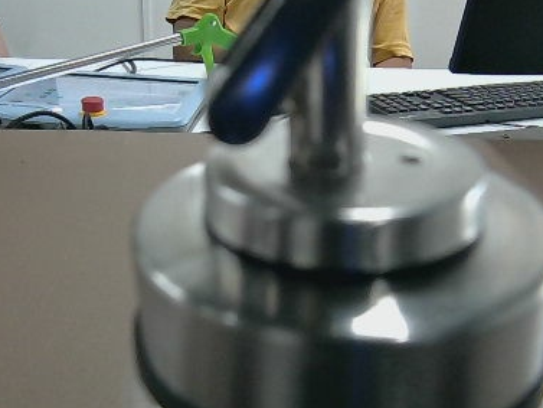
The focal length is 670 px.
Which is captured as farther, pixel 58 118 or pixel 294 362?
pixel 58 118

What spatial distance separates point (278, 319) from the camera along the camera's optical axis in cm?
20.7

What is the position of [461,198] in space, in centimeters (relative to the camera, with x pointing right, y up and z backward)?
(6.7, 0.2, -23.7)

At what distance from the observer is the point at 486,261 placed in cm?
26.3

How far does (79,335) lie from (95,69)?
2.719ft

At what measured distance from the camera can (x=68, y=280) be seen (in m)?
0.393

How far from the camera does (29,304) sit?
0.368m

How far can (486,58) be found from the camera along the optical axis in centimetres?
74.2

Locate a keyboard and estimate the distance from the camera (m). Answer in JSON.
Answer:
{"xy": [477, 97], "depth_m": 1.094}

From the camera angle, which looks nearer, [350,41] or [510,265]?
[350,41]

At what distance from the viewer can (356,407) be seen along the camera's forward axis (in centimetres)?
21.1

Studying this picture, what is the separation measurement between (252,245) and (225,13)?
1.388 meters

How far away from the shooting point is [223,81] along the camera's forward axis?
17.5 cm

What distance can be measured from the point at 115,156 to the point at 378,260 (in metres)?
0.399

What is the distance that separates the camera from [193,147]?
0.603m

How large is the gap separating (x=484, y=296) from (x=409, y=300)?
0.040m

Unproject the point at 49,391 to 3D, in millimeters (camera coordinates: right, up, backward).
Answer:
(-103, -87, -307)

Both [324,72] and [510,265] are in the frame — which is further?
[510,265]
